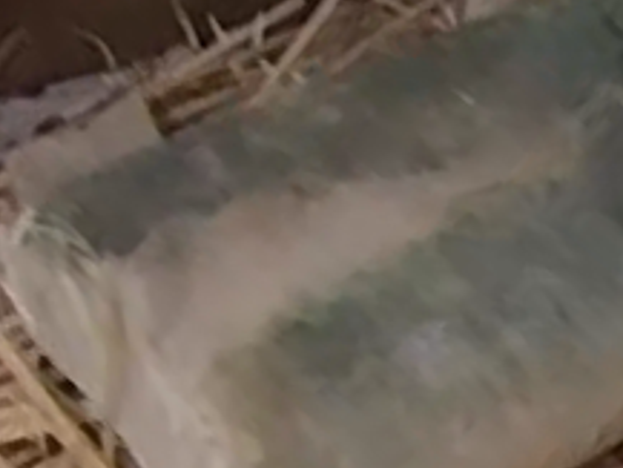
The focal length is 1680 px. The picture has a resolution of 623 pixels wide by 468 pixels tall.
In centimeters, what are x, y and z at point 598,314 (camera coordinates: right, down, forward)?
(16.0, 4.5, 93.3)

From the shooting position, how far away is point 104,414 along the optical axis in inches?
39.41

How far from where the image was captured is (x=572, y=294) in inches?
36.70

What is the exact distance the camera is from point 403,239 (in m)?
0.99

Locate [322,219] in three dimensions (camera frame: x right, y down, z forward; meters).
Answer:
(0.007, -0.008, 0.974)

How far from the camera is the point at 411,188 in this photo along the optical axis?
3.297 feet

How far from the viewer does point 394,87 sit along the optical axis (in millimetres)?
1067

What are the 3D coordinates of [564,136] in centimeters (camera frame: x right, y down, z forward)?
(15.4, -6.0, 102.8)

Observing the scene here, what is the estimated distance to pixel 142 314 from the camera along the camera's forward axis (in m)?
0.95

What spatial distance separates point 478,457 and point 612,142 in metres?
0.22

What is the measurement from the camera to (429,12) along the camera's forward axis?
1227 millimetres

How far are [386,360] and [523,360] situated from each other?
0.272ft

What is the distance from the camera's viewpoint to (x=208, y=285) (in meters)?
0.96

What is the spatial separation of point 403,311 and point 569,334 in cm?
9.8

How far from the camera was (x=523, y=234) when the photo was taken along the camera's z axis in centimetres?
94.9
